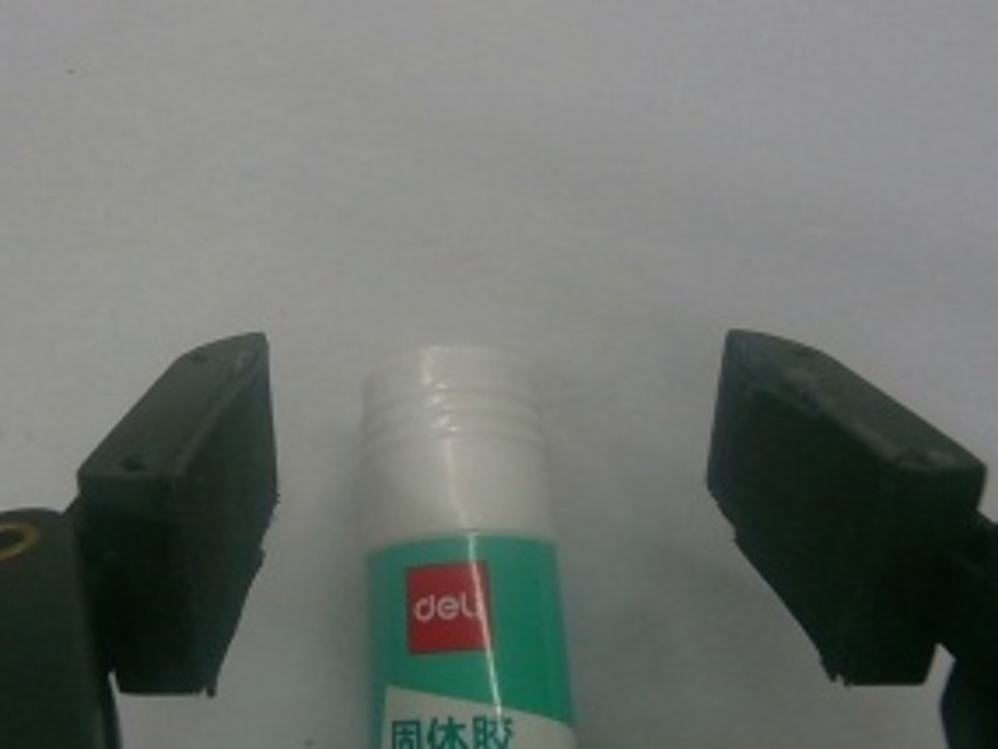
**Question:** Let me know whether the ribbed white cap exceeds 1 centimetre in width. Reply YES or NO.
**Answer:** YES.

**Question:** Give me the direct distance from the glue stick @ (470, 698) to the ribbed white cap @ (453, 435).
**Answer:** Approximately 3.1 centimetres.

